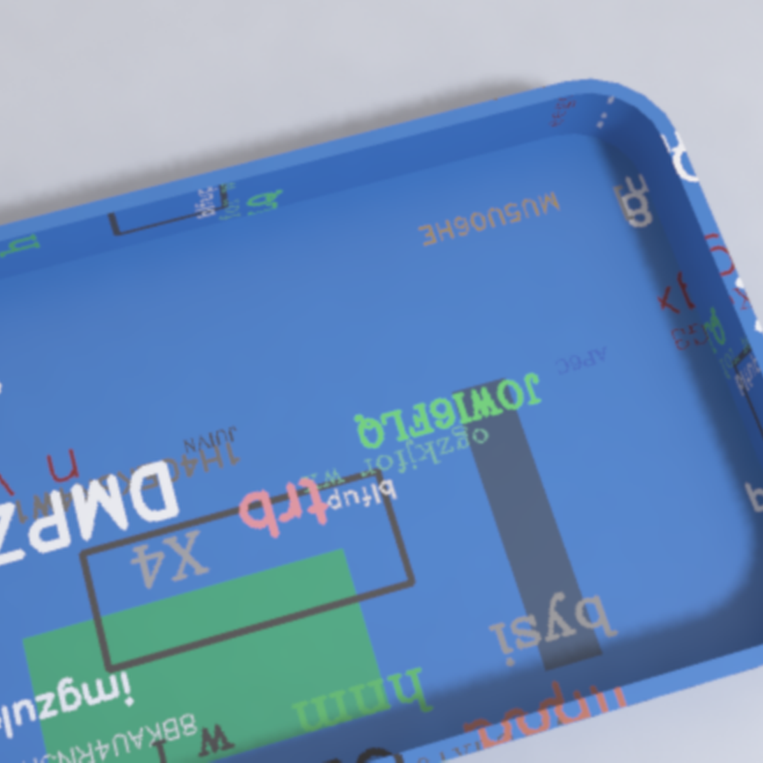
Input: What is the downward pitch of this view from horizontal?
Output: 72 degrees
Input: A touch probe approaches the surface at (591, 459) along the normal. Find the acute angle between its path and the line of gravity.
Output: 0 degrees
